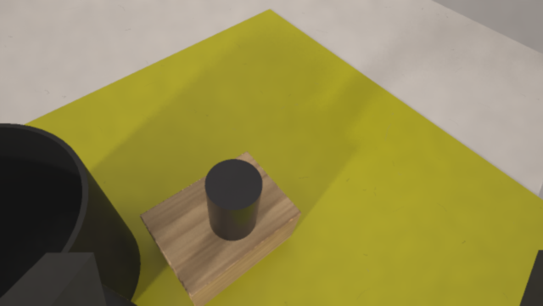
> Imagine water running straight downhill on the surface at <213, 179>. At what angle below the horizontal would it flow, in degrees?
0 degrees.
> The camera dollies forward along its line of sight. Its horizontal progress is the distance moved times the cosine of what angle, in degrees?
56 degrees.
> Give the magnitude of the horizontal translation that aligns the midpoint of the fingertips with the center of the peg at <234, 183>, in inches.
2.0 inches.
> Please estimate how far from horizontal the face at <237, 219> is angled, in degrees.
90 degrees.
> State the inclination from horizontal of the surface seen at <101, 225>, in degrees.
90 degrees.
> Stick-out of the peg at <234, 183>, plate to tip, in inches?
1.5 inches.
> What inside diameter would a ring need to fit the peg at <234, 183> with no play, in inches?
1.0 inches.
